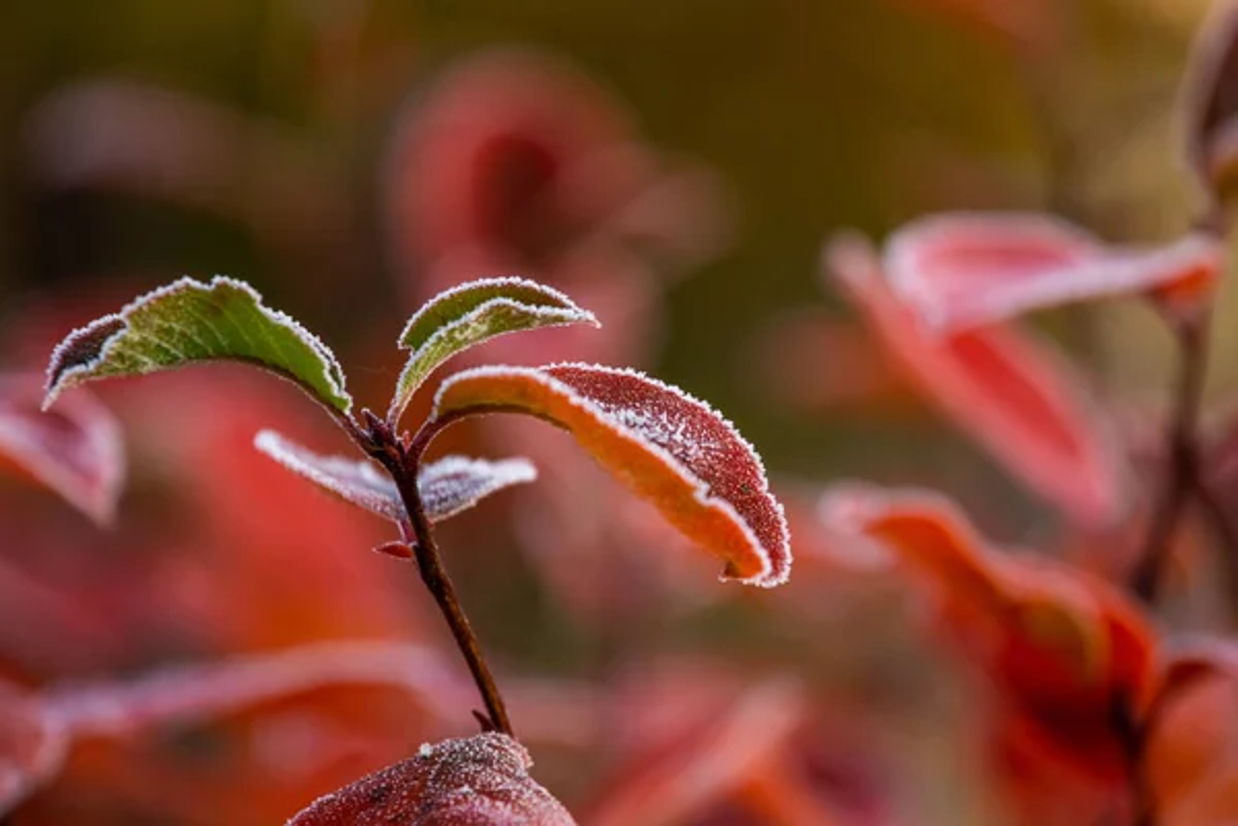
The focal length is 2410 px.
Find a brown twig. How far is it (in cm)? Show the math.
Position in the image: (428, 552)
Endpoints: (366, 411), (506, 734)
Size in pixels = √((506 - 366)² + (734 - 411)²) = 352 px
Real size ≈ 2.9 cm
Distance from the camera = focal length · real size / size in pixels = 2410 · 2.9 / 352 = 19.9 cm
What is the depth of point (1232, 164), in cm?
29.7
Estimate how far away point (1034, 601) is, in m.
0.284
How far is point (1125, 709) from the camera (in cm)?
29.8
